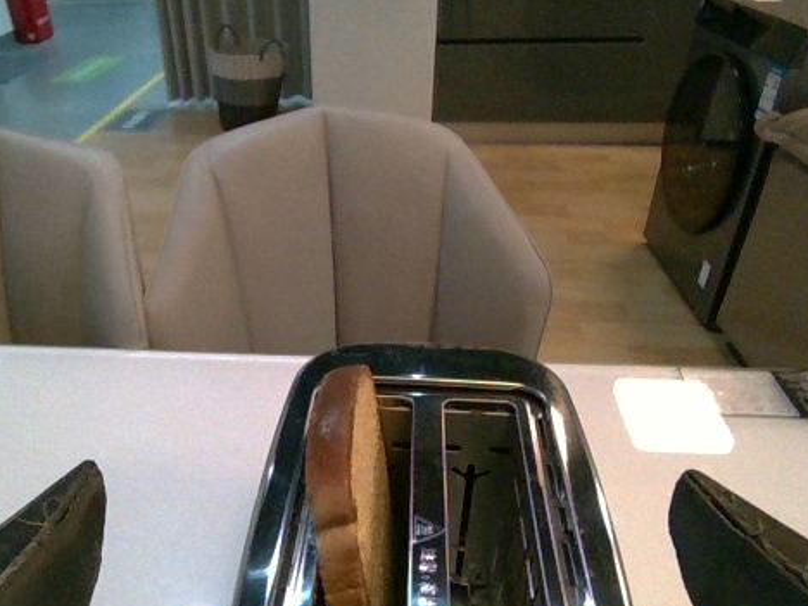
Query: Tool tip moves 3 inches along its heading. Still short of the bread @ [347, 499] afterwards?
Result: Yes.
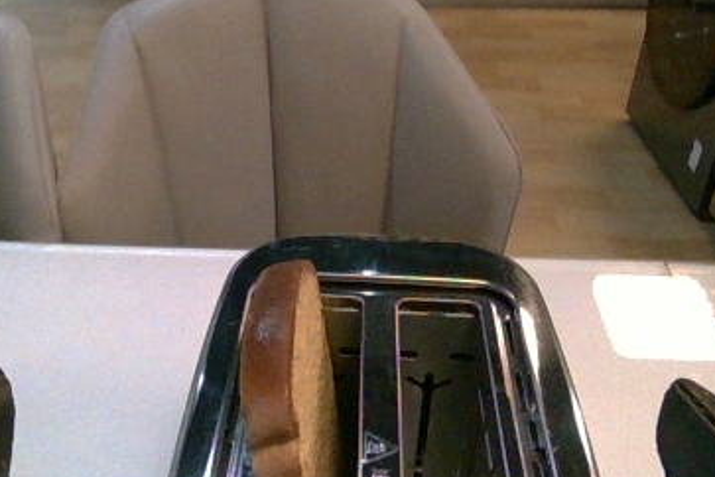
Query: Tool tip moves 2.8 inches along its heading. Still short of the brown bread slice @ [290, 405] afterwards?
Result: Yes.
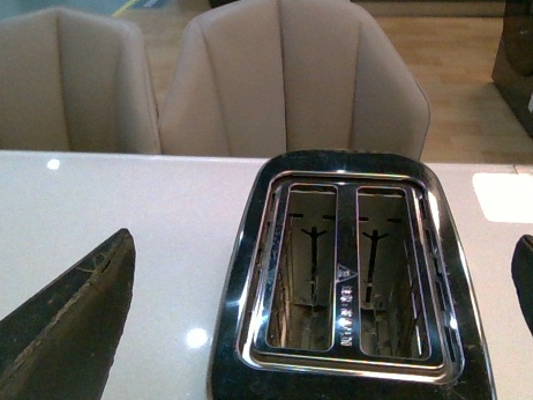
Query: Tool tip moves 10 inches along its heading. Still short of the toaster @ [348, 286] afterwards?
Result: No.
